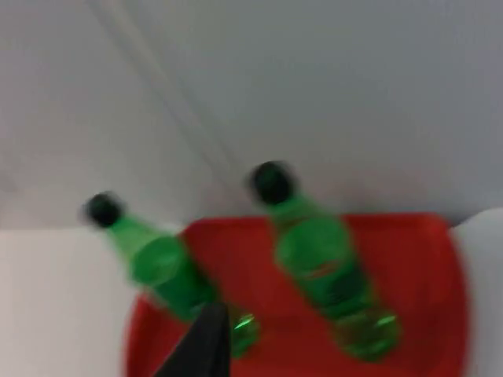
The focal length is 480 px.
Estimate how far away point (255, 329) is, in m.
0.542
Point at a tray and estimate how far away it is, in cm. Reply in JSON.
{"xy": [407, 253], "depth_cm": 53.3}
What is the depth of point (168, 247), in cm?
42.5
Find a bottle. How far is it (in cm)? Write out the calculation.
Position in the image: (315, 249)
Edge pixels: (294, 281), (351, 238)
Span in pixels = √((351 − 294)² + (281 − 238)²) = 71 px
Real span ≈ 5.6 cm
Distance from the camera = focal length × real span / span in pixels = 480 × 5.6 / 71 = 37.9 cm
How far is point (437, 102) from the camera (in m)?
0.423
